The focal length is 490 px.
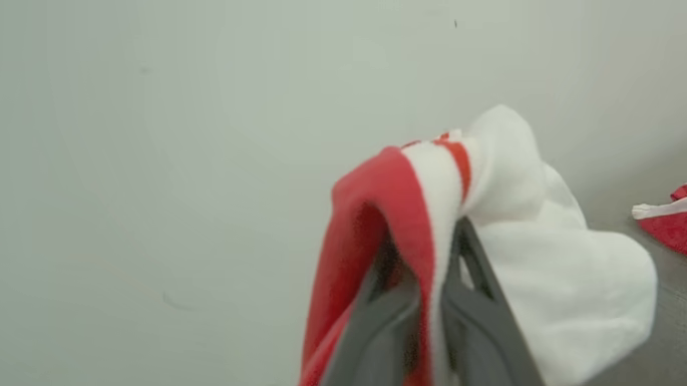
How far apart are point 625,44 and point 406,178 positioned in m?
0.84

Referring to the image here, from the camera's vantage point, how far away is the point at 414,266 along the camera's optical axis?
0.286ft

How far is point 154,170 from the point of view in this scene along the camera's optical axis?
0.50 metres

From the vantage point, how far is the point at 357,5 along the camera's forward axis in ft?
1.74

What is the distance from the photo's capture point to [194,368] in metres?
0.59

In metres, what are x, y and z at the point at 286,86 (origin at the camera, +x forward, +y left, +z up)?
(0.527, 0.061, 0.113)

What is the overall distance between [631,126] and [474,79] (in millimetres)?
400

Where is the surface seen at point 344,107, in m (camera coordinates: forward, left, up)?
(0.565, 0.000, 0.098)

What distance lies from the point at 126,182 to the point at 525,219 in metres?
0.45

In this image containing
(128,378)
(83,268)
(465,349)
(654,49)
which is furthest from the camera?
(654,49)

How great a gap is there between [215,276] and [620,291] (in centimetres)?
50.8

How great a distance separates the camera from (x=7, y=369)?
0.50 metres

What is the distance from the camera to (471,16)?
0.60 metres

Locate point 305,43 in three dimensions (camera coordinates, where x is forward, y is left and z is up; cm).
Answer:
(52.0, 4.1, 15.8)

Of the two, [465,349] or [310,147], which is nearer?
[465,349]

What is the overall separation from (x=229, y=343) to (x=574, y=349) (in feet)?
1.82

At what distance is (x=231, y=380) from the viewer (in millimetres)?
622

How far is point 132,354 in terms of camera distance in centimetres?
55.5

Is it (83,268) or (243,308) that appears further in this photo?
(243,308)

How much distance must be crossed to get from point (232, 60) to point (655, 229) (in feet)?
1.67

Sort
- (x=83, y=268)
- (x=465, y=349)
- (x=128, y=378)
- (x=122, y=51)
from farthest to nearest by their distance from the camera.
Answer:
(x=128, y=378), (x=83, y=268), (x=122, y=51), (x=465, y=349)

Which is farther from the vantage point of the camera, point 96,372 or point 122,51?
point 96,372

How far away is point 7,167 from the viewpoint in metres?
0.45
